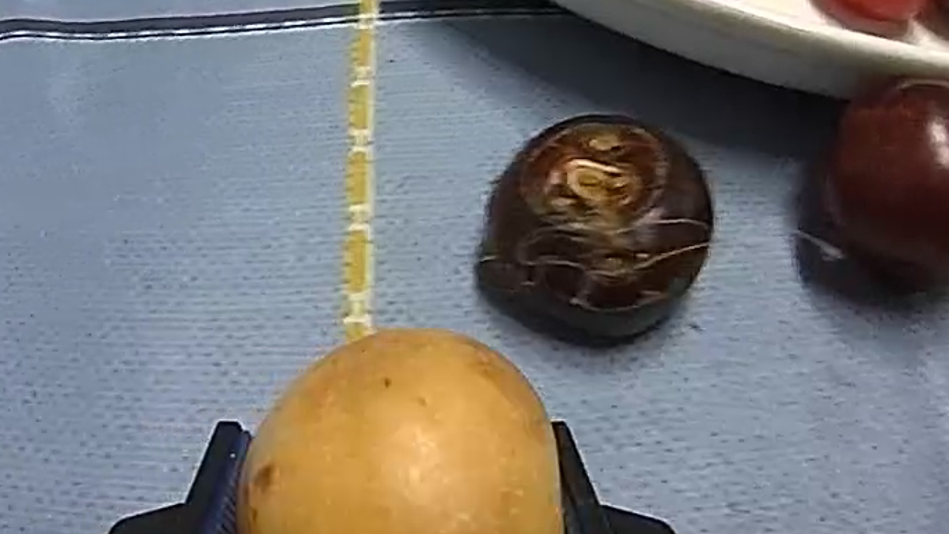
- If a spotlight sweeping sideways lit the tan round fruit at [401, 533] first and then the dark purple fruit at [601, 215], which way was it moving, left or right?
= right
- Would pushing the dark purple fruit at [601, 215] to the right, as seen from the camera, move it toward the tan round fruit at [401, 533]?
= no
- Were the two exactly the same model, which would appear tinier in this gripper's view, the dark purple fruit at [601, 215] or the tan round fruit at [401, 533]?
= the dark purple fruit
- In pixel coordinates with the origin at the top-left and y increasing downward, which has the smaller y value: the dark purple fruit at [601, 215] or the tan round fruit at [401, 533]?
= the dark purple fruit
- If a point cloud filter discards everything nearer than a cutoff distance, which of the tan round fruit at [401, 533] or the dark purple fruit at [601, 215] could survive while the other is cut?
= the dark purple fruit
